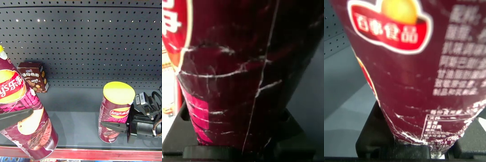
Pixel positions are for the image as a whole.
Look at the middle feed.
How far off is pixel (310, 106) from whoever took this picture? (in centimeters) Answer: 24.6 cm.
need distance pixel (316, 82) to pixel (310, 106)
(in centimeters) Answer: 5.0 cm.
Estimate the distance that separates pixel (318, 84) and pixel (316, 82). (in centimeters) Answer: 0.5 cm.
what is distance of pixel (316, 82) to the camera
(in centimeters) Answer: 27.2 cm.
